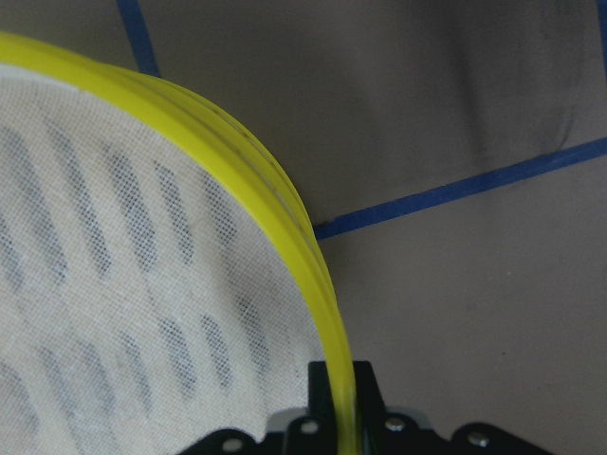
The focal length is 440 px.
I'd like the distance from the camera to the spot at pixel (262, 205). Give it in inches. 4.3 in
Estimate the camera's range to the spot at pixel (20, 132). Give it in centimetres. 13.2 cm
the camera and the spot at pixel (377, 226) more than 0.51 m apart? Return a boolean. False
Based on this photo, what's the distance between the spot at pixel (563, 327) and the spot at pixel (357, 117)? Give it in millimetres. 185 mm
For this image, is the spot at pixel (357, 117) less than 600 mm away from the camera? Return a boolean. True
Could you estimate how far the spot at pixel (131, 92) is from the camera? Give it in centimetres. 10.1 cm
